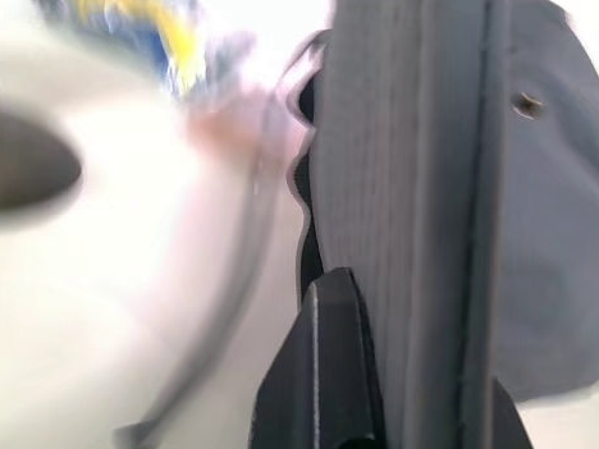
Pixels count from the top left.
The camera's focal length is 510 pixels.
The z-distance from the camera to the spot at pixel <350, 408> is 0.06 meters.
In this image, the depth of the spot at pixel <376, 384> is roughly 0.06 meters.
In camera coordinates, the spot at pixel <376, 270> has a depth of 0.07 meters.
